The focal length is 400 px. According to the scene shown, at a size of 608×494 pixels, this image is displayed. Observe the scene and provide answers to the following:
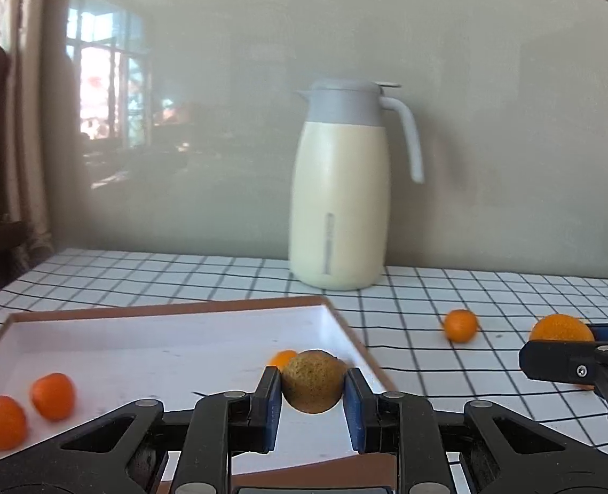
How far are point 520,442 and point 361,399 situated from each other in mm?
46

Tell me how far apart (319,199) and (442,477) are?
17.65 inches

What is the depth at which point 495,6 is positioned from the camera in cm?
52.1

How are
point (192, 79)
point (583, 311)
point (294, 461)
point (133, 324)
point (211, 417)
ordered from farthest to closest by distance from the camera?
point (192, 79), point (583, 311), point (133, 324), point (294, 461), point (211, 417)

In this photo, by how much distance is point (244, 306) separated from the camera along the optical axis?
0.387 metres

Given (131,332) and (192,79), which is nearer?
(131,332)

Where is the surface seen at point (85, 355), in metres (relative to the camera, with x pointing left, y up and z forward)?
(0.216, -0.103, 0.341)

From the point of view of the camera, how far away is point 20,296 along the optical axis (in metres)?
0.459

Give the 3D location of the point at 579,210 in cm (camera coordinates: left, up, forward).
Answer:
(-50.4, 7.8, 60.5)

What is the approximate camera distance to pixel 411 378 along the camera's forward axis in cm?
34.8

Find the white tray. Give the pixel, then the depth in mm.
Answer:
(154, 335), 364 mm

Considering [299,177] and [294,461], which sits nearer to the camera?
[294,461]

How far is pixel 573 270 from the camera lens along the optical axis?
636 millimetres

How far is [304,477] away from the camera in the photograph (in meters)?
0.191

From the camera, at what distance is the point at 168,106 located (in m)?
0.611

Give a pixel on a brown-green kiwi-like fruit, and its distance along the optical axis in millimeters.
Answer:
(314, 381), 135 millimeters

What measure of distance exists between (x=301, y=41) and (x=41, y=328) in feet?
1.748

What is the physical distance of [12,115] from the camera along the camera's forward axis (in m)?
0.564

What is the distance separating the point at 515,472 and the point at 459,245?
627 millimetres
